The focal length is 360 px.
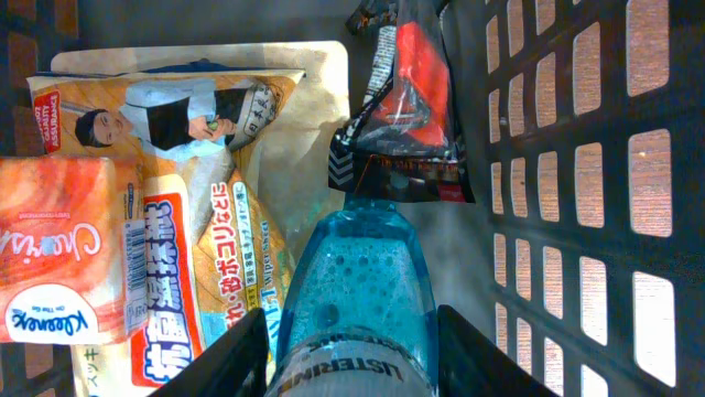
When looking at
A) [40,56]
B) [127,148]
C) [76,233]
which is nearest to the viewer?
[76,233]

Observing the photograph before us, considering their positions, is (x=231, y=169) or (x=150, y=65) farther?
(x=150, y=65)

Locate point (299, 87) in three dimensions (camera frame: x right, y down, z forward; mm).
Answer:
(-29, -59, 188)

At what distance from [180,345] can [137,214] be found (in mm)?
60

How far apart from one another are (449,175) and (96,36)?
0.23 metres

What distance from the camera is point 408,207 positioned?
0.688ft

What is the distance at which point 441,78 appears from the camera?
0.19 meters

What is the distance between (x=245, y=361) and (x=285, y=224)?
128mm

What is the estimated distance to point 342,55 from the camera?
188 mm

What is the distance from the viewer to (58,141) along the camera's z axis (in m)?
0.17

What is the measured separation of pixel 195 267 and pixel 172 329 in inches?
1.40

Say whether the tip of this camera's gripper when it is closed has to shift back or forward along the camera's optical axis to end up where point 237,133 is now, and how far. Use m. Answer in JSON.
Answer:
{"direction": "forward", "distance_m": 0.051}

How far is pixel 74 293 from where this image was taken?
0.451 feet

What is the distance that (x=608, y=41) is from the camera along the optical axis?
3.93 inches

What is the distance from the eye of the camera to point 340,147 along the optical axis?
0.635 feet

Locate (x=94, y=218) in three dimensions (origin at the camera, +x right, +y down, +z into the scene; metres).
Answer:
(-0.100, 0.008, 0.137)

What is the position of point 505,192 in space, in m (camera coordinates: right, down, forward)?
(0.073, -0.003, 0.172)

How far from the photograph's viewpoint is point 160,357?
15.9cm

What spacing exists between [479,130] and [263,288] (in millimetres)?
135

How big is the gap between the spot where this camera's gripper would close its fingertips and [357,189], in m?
0.11

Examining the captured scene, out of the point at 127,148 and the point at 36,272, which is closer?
the point at 36,272

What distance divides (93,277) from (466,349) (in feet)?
0.46

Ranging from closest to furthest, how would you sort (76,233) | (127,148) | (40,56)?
(76,233) < (127,148) < (40,56)

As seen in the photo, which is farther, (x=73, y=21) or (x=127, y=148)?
(x=73, y=21)

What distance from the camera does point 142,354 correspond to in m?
0.16

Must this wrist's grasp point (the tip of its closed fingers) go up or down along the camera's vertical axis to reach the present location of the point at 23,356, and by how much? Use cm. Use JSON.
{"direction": "down", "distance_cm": 4.2}

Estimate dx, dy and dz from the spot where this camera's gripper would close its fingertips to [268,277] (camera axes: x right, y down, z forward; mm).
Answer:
(-37, 1, 63)
